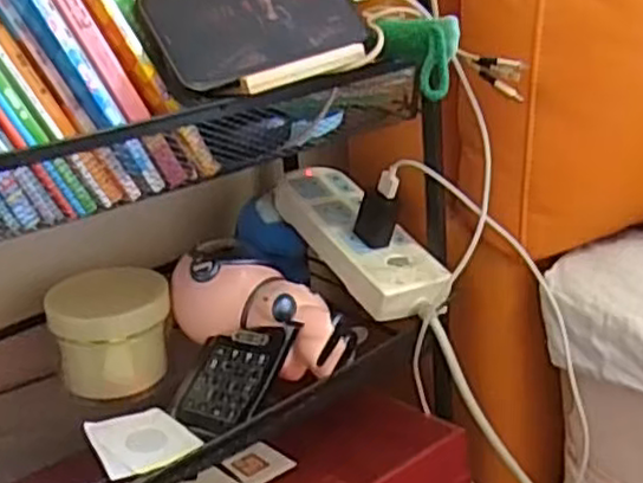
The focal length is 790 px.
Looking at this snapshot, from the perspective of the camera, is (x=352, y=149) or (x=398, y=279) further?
(x=352, y=149)

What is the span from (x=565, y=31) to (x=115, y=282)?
41.4 centimetres

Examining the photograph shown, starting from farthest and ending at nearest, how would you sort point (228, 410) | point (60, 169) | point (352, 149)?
1. point (352, 149)
2. point (228, 410)
3. point (60, 169)

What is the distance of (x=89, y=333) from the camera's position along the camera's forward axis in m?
0.62

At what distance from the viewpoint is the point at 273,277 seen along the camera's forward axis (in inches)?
25.60

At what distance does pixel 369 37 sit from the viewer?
20.57 inches

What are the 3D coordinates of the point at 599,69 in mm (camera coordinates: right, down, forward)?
(209, -130, 596)

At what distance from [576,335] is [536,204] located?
107mm

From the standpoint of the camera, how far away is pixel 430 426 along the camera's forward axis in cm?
68.0

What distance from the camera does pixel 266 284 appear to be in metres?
0.64

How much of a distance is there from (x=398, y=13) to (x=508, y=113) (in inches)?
4.78

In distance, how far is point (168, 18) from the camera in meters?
0.46

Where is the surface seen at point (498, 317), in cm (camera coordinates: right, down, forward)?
(15.5, 6.7, 70.0)

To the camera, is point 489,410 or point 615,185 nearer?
point 615,185

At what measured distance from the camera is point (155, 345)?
0.65 metres

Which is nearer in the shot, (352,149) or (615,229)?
(615,229)

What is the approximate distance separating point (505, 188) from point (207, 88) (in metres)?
0.28

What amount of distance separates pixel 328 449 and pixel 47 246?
44.2 centimetres

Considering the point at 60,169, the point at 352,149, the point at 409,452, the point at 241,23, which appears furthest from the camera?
the point at 352,149

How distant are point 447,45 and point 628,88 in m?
0.18

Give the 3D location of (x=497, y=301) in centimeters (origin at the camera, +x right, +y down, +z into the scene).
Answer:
(15.3, 5.2, 69.8)

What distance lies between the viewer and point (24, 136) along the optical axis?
42.1cm

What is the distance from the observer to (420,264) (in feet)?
2.09
